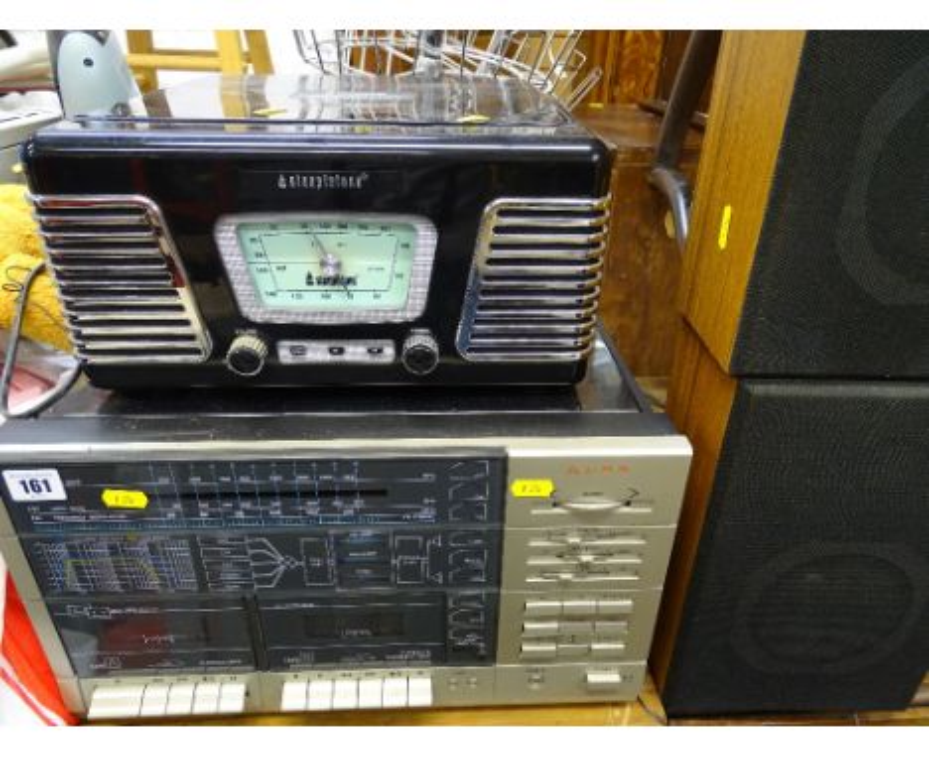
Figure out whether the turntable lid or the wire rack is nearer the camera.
The turntable lid

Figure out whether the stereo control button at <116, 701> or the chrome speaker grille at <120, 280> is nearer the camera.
The chrome speaker grille

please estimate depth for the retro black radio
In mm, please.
577 millimetres

